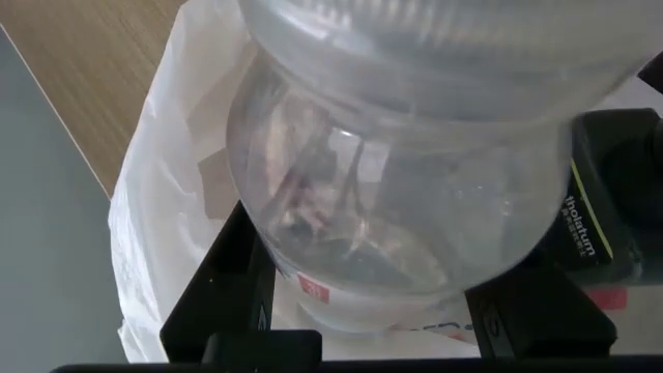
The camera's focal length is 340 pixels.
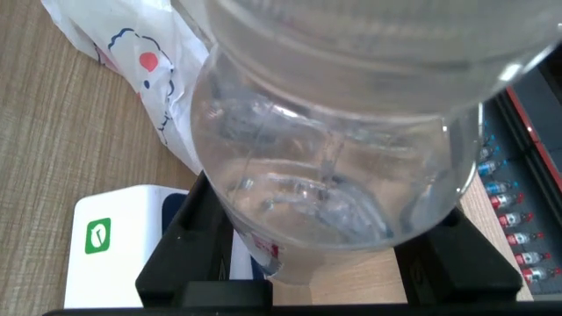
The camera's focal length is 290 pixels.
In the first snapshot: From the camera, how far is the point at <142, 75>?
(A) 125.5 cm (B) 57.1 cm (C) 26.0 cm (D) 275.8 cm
C
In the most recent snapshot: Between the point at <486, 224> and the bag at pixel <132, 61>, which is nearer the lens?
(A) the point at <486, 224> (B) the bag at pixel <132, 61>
B
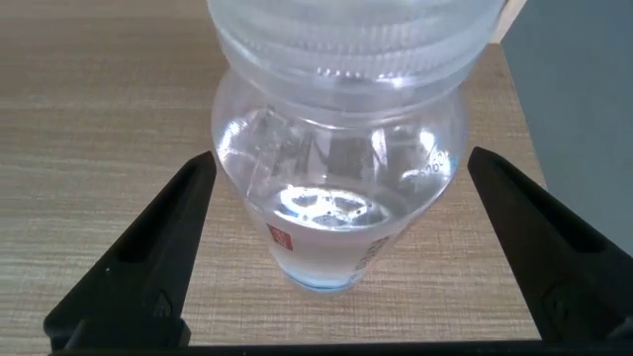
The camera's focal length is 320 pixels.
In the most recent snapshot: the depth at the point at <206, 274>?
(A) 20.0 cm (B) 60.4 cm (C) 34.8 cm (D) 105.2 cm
A
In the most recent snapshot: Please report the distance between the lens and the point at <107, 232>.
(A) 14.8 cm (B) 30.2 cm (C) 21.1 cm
C
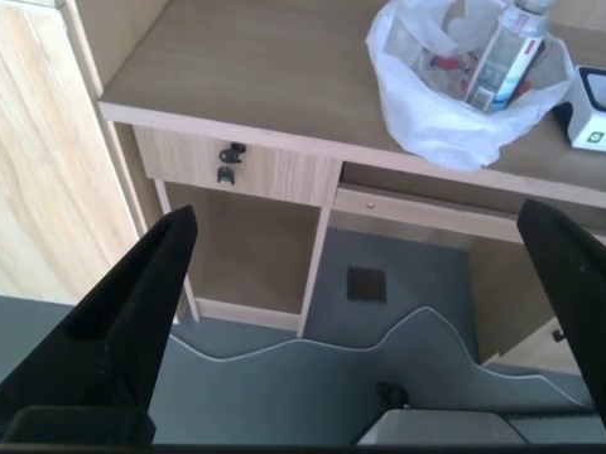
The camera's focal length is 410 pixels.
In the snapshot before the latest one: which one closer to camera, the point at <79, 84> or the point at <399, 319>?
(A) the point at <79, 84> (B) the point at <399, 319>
B
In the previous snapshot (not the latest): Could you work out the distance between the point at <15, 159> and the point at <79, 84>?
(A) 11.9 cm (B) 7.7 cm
B
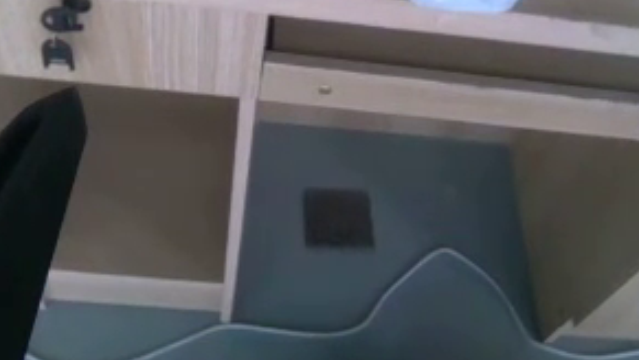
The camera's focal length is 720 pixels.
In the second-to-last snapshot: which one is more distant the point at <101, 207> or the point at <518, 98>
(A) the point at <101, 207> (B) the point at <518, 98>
A
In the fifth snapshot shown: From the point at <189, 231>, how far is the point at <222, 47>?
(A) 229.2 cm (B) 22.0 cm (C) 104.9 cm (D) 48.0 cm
D
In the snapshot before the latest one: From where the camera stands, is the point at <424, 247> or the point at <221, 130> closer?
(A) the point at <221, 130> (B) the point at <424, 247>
A
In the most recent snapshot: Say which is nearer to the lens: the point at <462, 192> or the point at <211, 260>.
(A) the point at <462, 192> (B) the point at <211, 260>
B
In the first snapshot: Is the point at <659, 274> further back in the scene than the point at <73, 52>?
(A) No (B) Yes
A
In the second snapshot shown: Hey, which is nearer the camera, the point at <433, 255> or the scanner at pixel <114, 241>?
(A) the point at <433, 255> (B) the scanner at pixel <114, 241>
A
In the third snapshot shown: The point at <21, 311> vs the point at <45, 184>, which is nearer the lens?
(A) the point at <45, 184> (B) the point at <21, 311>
B
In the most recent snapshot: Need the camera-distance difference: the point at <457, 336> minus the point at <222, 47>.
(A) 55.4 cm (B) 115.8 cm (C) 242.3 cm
A
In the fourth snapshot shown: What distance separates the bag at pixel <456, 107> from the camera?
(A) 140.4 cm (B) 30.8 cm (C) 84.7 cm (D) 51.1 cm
D
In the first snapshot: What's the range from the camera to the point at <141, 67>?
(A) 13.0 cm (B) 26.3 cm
B
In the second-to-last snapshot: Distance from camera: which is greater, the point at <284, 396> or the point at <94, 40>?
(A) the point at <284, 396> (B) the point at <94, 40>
A
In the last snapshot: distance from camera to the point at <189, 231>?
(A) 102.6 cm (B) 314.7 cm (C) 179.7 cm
A
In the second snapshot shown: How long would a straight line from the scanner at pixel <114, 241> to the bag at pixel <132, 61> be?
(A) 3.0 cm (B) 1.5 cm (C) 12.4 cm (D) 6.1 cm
C
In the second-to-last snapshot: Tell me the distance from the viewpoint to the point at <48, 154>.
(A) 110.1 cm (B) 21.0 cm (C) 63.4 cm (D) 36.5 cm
C
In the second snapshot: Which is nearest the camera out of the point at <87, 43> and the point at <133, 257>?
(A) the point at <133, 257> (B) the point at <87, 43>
A
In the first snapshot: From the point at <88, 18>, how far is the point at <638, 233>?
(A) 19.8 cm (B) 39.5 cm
B
